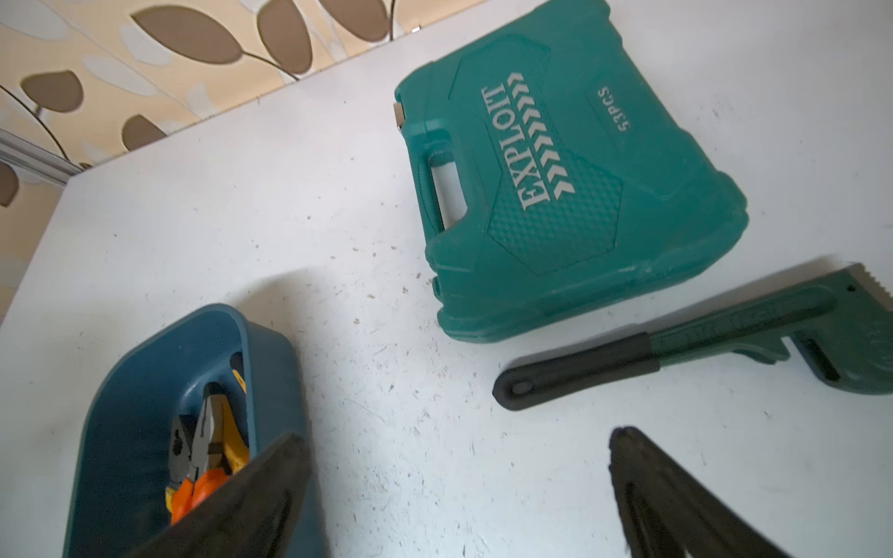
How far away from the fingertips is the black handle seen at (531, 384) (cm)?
13.3
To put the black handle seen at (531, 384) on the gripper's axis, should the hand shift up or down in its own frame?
down
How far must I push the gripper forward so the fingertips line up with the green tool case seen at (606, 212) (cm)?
13.2
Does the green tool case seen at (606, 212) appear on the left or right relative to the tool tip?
right
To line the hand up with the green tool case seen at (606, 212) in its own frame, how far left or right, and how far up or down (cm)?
right 9.1; up 3.3
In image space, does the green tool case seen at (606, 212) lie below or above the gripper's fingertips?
above
